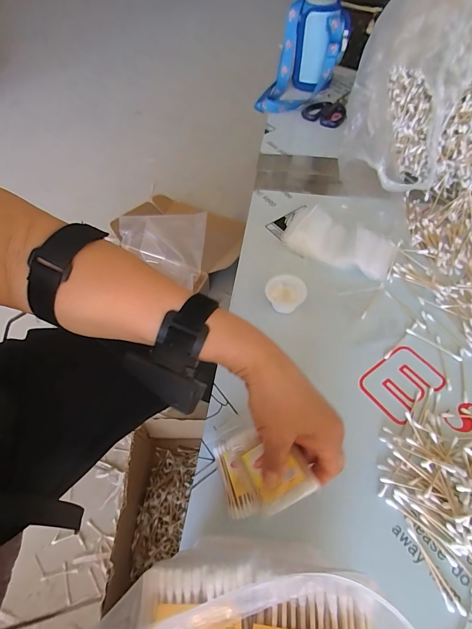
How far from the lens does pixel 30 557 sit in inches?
26.33

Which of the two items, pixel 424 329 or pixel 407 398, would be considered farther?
pixel 424 329

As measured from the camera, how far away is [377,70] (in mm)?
512

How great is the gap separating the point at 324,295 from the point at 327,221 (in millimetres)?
135

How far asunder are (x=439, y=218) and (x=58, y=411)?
2.002ft

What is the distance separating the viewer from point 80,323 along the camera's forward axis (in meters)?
0.26

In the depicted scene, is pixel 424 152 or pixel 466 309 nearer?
pixel 466 309

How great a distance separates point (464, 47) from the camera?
0.46 m

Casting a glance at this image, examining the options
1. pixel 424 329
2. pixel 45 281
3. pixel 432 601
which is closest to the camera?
pixel 45 281

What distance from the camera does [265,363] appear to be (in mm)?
247

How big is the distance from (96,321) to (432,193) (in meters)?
0.58

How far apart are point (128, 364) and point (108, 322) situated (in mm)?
44

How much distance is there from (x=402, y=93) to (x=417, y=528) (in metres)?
0.63

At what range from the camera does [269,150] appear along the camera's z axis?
69.0 cm

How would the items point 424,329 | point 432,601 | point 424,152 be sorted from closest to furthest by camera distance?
point 432,601, point 424,329, point 424,152

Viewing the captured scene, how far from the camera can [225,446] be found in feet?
1.13

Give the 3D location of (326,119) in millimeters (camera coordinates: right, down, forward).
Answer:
(193, -415, 721)

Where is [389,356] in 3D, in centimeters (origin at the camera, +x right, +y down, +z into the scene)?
(19.5, 5.4, 41.4)

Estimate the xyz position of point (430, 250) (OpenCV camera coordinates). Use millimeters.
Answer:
(290, -94, 491)

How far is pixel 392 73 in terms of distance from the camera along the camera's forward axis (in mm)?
543

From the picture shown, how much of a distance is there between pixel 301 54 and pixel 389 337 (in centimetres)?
70.4

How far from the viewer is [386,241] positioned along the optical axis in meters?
0.51

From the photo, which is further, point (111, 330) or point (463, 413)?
point (463, 413)
